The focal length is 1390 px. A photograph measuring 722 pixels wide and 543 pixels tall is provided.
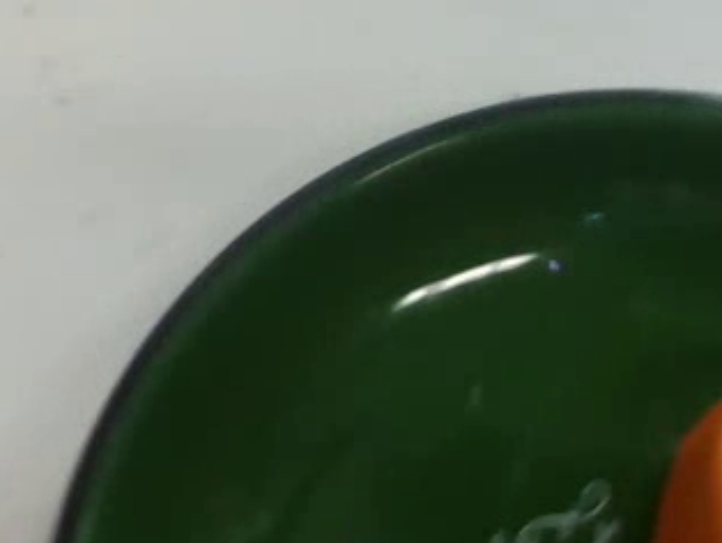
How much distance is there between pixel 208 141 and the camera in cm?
34.0

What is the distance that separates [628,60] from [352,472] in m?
0.122

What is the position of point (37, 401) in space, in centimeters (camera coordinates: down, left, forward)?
(2.9, 7.2, 31.7)

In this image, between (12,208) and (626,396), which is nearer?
(626,396)

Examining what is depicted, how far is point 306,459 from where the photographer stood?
292mm

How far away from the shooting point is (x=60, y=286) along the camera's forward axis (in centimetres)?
32.9

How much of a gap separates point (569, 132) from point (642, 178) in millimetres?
19

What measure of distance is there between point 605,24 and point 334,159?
74 mm

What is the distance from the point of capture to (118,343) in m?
0.320

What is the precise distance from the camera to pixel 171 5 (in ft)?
1.179

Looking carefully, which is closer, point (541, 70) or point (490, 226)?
point (490, 226)

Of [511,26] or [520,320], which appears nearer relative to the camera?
[520,320]

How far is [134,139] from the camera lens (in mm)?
344

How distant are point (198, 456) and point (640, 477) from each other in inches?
3.60

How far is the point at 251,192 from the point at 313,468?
0.244 feet

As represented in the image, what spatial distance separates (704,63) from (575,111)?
54 millimetres

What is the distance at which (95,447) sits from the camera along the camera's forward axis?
27.5 cm

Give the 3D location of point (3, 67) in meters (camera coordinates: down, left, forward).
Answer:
(-0.050, 0.088, 0.358)

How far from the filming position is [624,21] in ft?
1.114

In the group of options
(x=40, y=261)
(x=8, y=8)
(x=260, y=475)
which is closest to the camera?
(x=260, y=475)

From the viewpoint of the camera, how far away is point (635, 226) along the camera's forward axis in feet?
0.992

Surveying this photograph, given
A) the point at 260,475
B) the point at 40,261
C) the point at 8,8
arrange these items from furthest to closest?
the point at 8,8, the point at 40,261, the point at 260,475

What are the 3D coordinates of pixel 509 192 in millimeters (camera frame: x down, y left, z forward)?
(-17, -32, 300)
